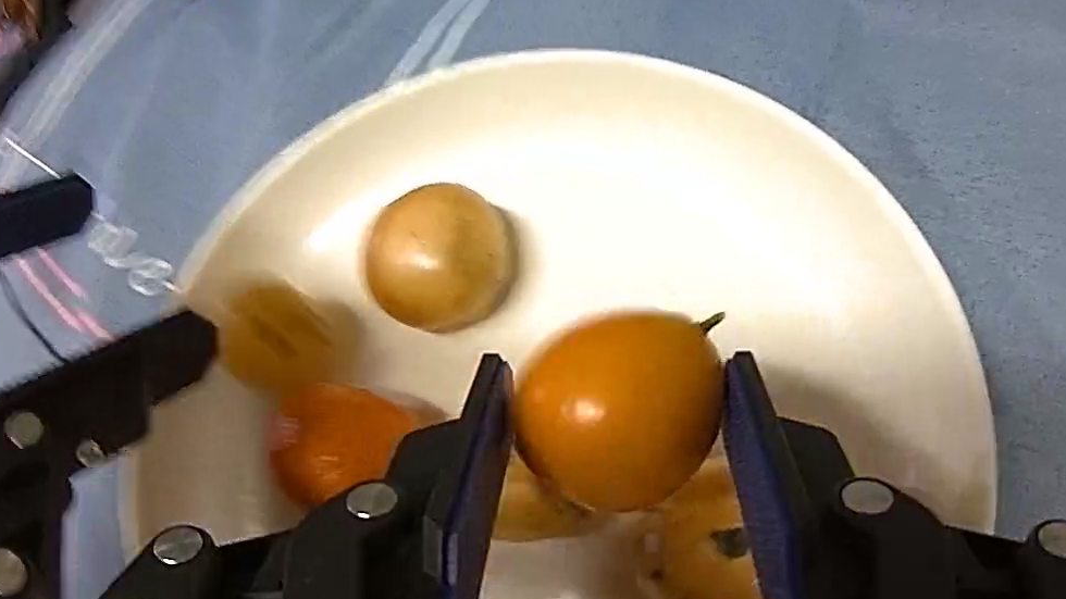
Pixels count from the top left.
toward the orange fruit at (x=620, y=403), the camera-relative depth direction for the white plate at (x=644, y=183): closer
Toward the white plate at (x=644, y=183), the orange fruit at (x=620, y=403) must move in the image in this vertical direction: up.
